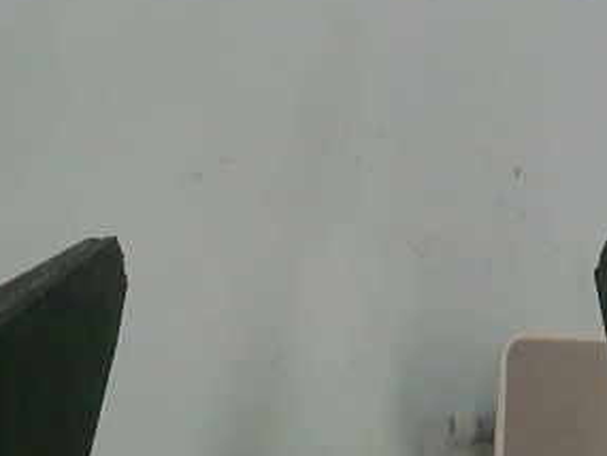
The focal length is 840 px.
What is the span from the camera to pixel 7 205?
1.506 feet

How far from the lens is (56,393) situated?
0.403ft

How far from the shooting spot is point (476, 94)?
0.573m

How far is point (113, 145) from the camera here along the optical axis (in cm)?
49.5

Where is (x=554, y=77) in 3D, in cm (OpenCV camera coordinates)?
(18.6, -11.1, 59.8)

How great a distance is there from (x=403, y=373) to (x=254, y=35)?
0.263 m

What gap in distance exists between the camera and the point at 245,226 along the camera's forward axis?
18.75 inches

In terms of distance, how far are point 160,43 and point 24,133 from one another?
11.3cm

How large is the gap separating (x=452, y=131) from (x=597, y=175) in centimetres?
10.2

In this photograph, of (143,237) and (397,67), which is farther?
(397,67)

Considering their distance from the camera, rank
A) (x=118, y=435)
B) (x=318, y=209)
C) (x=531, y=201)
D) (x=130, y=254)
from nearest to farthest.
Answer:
1. (x=118, y=435)
2. (x=130, y=254)
3. (x=318, y=209)
4. (x=531, y=201)

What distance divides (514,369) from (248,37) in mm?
335

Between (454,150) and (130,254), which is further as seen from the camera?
(454,150)

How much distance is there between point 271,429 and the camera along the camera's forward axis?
40.8 centimetres

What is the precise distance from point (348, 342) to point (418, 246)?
80mm

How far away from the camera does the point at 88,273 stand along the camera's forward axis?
0.442 feet

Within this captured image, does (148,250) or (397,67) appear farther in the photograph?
(397,67)

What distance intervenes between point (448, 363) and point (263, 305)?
10.3 cm

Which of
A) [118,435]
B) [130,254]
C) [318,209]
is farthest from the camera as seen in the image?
[318,209]

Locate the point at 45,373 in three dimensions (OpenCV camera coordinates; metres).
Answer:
(-0.035, 0.020, 0.119)

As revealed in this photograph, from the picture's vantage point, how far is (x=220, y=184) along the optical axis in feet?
1.612

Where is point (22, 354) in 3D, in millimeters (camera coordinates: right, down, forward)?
(-36, 16, 111)

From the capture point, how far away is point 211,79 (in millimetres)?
540
